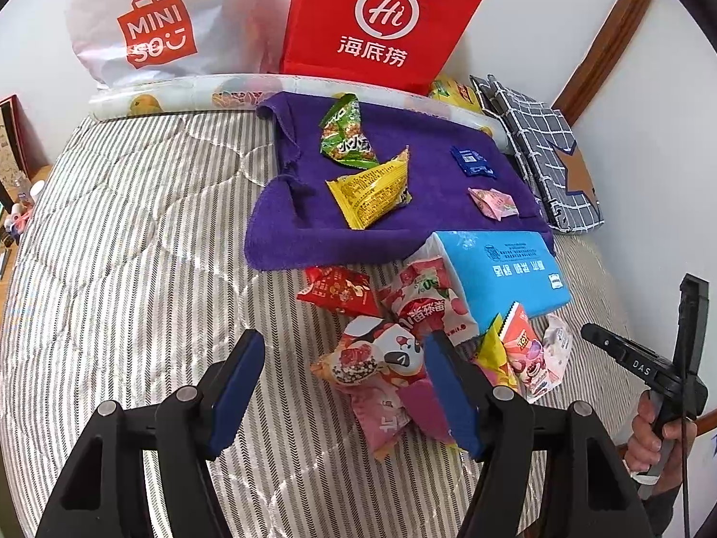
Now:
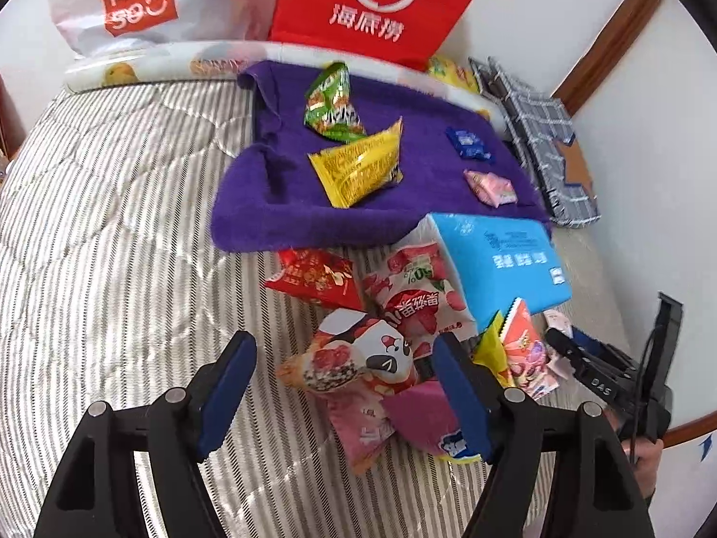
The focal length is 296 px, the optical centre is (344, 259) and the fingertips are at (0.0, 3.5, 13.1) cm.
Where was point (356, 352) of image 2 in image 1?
[375, 349]
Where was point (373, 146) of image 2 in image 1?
[384, 172]
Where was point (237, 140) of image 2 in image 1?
[260, 168]
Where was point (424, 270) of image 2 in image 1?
[431, 281]
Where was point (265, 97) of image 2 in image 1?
[285, 129]
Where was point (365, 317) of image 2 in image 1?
[382, 322]
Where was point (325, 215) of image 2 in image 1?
[345, 236]
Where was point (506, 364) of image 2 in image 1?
[506, 361]
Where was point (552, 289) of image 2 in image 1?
[550, 293]
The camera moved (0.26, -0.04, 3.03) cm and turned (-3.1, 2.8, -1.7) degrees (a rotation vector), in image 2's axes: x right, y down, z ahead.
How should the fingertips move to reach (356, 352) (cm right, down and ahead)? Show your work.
In image 1: (375, 349)
Lens distortion: small
Without the rotation = (375, 349) rotated by (3.1, -2.8, 1.7) degrees = (358, 332)
Shift in y = 332 - 352 = -20 px
Pixels from centre = 332 - 259 = 73 px
Depth = (focal length * move down - pixels from centre * move ahead) / shift = (296 * (-0.04) - 73 * 3.03) / (-20) = (-11.84 - 221.19) / (-20) = -233.03 / (-20) = 11.7 cm
Right of the camera = (x - centre x) * depth / focal length = (356 - 344) * 11.7 / 296 = 0.5 cm
Down from the camera = (y - centre y) * depth / focal length = (352 - 259) * 11.7 / 296 = 3.7 cm
Offset = (right, down, depth) - fingertips = (0.5, 3.7, 11.7) - (0.0, 3.5, 13.1) = (0.5, 0.2, -1.4) cm
Would closing now pinch that exact spot? yes
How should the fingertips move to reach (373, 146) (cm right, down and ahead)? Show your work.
In image 1: (384, 172)
Lens distortion: too large to triangulate
Estimated depth ≈ 21.2 cm
Right of the camera ≈ 2.2 cm
Down from the camera ≈ -8.6 cm
Offset = (right, down, depth) - fingertips = (2.2, -8.6, 21.2) - (0.0, 3.5, 13.1) = (2.2, -12.1, 8.1) cm
Would closing now pinch that exact spot? no
